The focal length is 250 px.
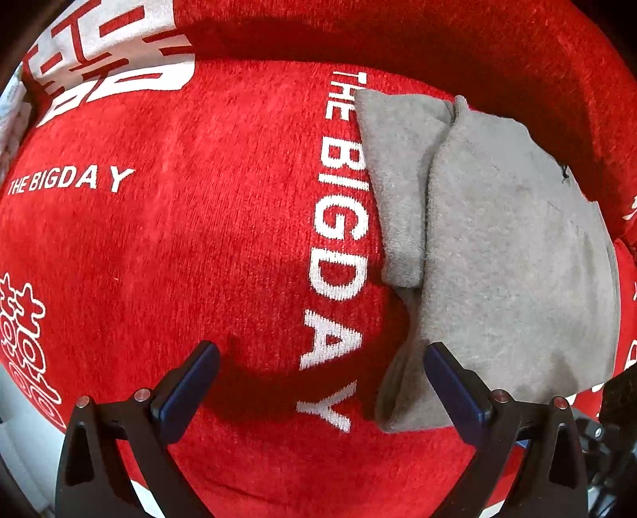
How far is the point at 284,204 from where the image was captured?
149 mm

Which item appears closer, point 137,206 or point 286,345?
point 286,345

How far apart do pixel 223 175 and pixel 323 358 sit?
138 millimetres

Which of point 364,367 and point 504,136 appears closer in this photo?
point 364,367

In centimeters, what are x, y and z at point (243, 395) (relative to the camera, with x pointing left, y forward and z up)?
(4.6, 12.8, -7.3)

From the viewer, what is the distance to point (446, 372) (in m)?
0.086

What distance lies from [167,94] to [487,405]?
345 millimetres

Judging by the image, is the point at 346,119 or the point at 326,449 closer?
the point at 326,449

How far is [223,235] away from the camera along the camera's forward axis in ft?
0.478

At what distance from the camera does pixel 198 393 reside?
84 mm

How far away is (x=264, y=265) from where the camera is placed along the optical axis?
5.56 inches

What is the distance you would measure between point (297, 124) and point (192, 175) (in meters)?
0.089

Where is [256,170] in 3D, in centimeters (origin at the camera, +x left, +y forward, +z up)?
(4.4, 15.5, 6.9)

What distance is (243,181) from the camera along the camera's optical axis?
15.3 centimetres

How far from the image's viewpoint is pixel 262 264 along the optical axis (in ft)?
0.463

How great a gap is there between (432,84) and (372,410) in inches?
11.74

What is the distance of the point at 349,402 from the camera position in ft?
0.424
